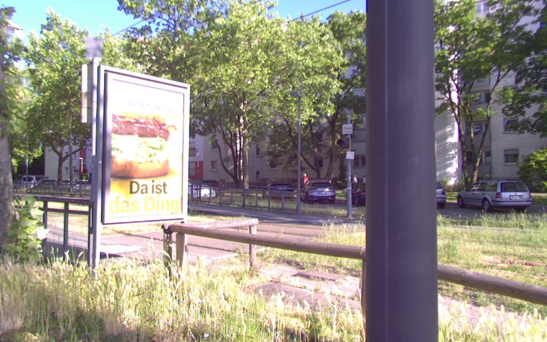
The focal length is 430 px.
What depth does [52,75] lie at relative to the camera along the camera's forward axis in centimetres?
2777

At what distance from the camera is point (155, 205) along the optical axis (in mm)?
5768

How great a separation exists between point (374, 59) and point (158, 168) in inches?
169

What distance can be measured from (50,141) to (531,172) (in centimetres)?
5464

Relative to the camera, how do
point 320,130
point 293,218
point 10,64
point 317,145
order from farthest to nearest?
point 320,130 → point 317,145 → point 293,218 → point 10,64

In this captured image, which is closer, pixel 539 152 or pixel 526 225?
pixel 526 225

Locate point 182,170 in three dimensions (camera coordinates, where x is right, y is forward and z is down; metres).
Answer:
(-1.31, 6.11, 0.00)

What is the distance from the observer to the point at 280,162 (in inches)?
1924

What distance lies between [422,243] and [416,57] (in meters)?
8.16

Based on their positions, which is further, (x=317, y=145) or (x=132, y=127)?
(x=317, y=145)

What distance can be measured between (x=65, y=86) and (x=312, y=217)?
21211mm

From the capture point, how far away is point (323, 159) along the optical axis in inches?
1937

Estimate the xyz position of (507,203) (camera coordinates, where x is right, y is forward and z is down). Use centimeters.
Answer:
(1026, 1967, 141)

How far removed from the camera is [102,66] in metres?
5.25

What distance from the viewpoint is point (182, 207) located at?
6.10 metres

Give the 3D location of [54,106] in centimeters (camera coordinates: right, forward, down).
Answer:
(-1910, 3614, -545)

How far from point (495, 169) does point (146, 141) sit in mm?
40560

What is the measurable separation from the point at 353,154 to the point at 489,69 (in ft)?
57.0

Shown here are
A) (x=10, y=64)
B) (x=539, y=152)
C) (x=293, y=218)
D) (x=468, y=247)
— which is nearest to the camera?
(x=10, y=64)

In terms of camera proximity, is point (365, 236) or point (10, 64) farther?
point (365, 236)

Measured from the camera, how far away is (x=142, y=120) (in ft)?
18.6

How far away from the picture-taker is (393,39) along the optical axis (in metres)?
2.01

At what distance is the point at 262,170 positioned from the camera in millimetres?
53711
